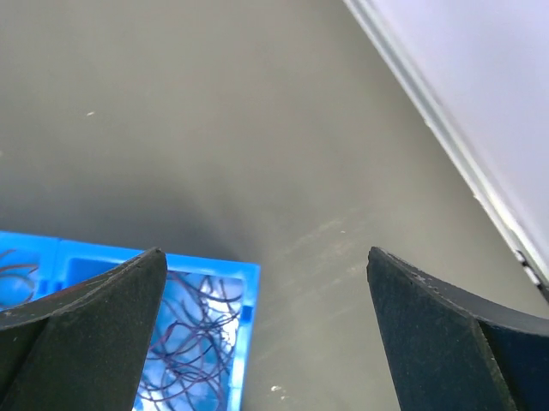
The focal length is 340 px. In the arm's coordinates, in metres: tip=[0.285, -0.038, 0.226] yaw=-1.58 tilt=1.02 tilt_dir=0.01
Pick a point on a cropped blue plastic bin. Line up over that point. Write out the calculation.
Cropped blue plastic bin: at (210, 294)
Going straight down, the gripper lands at: (273, 255)
Offset right in the image ≈ -0.067 m
Offset up in the image ≈ -0.042 m
Image right, in the arm's axes = (cos(yaw), sin(yaw)) = (cos(-1.58), sin(-1.58)) = (-0.009, -1.000)
Image up, in the arm's axes = (-sin(yaw), cos(yaw)) = (1.000, -0.009)
Move = offset right × image right + offset up × image up = -0.067 × (-0.009, -1.000) + (-0.042) × (1.000, -0.009) = (-0.041, 0.067) m
Target = tip + move = (0.285, -0.038) + (-0.041, 0.067) = (0.244, 0.029) m
Distance to move = √((-0.041)² + 0.067²) = 0.079 m
Lined up to begin with (within 0.02 m)? 0.079 ≥ 0.02, so no
